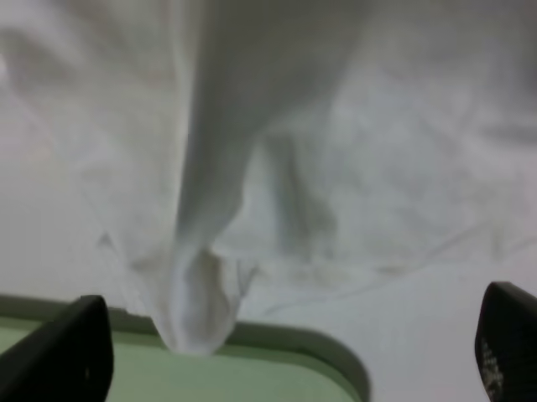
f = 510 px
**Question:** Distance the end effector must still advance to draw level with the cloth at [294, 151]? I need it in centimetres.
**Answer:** Estimated 8.4 cm.

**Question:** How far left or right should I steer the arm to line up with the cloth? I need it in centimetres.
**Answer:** Roughly 0.5 cm right.

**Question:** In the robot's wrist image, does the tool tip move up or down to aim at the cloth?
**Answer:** Should be up.

